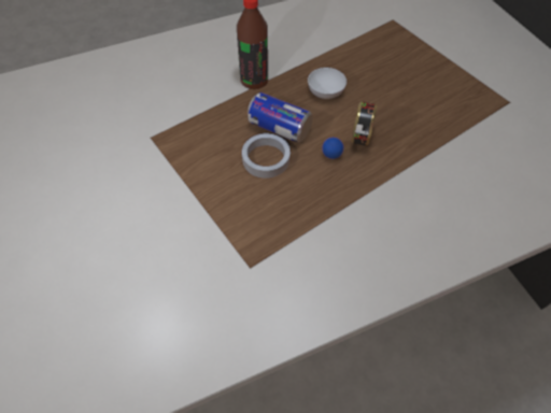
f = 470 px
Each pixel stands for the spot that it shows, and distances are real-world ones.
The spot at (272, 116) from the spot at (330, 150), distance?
approximately 5 inches
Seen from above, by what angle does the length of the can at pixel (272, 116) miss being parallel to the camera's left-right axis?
approximately 29 deg
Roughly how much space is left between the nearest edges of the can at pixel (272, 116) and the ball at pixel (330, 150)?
approximately 2 inches
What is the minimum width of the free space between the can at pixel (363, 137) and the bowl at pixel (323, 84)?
approximately 3 inches
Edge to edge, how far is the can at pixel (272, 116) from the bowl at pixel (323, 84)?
approximately 3 inches
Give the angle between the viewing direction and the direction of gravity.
approximately 34 deg
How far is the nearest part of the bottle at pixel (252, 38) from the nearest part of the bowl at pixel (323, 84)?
approximately 4 inches
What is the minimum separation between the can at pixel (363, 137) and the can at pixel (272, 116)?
approximately 3 inches
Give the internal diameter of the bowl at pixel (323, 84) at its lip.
approximately 3 inches
